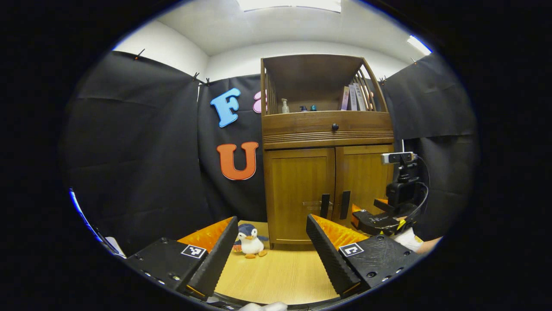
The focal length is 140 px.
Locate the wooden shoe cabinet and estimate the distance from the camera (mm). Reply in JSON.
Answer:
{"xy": [327, 129], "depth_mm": 397}

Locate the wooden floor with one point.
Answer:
(276, 276)

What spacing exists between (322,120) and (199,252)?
441 millimetres

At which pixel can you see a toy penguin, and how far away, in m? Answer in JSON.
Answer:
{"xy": [250, 240], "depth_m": 0.468}

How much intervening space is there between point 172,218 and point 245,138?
0.74m

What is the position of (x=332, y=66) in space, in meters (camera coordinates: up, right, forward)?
(0.530, 0.294, 0.516)

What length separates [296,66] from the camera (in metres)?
0.55

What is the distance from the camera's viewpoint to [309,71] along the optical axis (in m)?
0.58

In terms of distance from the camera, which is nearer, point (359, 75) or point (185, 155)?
point (359, 75)

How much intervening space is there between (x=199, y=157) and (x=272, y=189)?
0.64 metres

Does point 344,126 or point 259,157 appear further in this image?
point 259,157

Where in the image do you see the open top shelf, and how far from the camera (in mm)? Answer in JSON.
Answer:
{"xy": [319, 103], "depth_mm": 696}

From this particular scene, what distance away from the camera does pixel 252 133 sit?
0.80 meters

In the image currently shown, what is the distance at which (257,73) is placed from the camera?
881mm

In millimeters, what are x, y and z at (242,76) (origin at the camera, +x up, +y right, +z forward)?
(646, -229, 800)

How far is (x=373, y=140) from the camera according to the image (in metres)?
0.37

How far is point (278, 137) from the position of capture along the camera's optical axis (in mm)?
426

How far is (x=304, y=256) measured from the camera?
0.43 meters

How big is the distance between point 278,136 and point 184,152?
25.41 inches

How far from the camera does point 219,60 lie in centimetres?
93.5

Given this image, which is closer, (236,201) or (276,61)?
(276,61)
